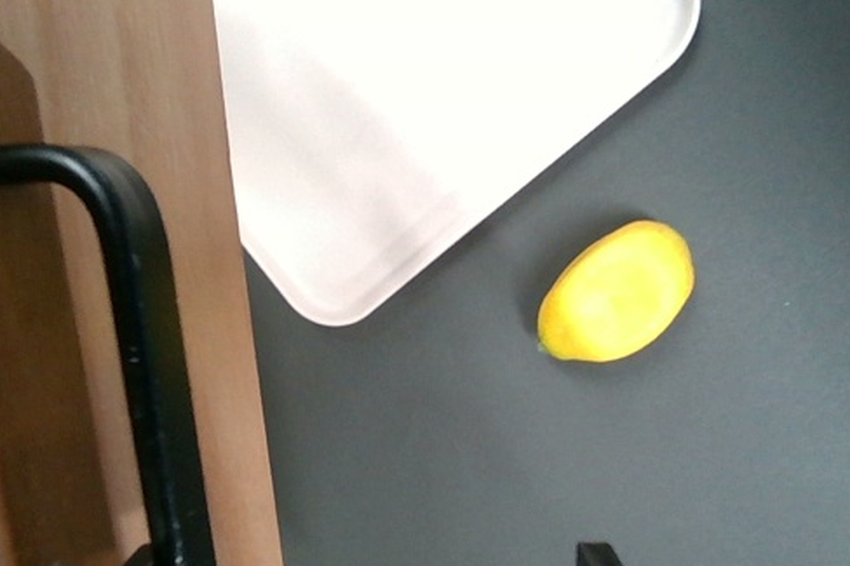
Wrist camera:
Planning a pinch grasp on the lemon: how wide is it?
5.4 centimetres.
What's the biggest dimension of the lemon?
8.3 centimetres.
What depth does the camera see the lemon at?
31.8 centimetres.
